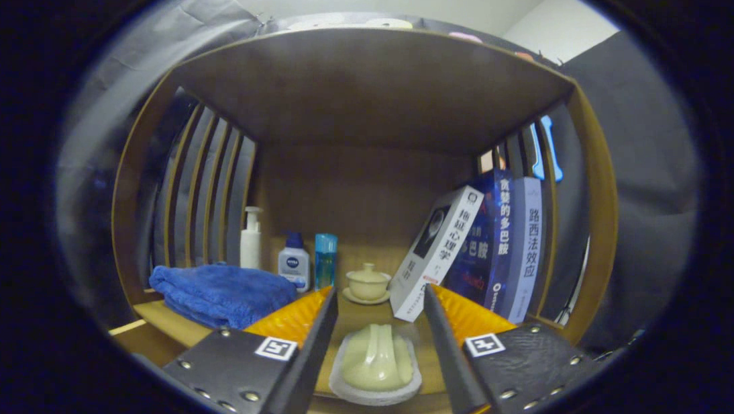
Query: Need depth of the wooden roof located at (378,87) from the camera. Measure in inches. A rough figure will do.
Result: It's about 10 in away.
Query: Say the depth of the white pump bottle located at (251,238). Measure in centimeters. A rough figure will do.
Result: The camera is 39 cm from the white pump bottle located at (251,238).
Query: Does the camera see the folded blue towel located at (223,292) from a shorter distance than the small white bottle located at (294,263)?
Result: Yes
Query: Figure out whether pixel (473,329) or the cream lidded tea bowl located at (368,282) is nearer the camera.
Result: The nearer one is pixel (473,329).
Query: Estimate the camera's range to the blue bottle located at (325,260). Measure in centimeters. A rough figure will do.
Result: 38 cm from the camera.
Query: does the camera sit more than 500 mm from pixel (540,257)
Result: No
